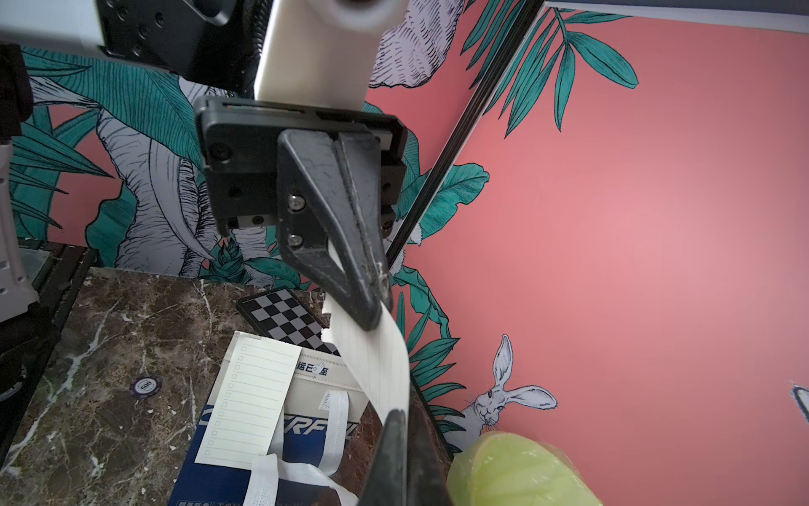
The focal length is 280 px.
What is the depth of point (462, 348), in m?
0.748
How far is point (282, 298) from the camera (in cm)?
75.0
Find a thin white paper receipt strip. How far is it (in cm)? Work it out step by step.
Location: (248, 406)
Edge pixels: (219, 395), (279, 415)
Size in the image = sqrt((279 - 219)**2 + (415 - 395)**2) = 63 px
True size ~ 7.0 cm
Distance = focal length * true size / size in the image = 280 * 7.0 / 63 = 31.1 cm
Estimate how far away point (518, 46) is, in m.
0.754
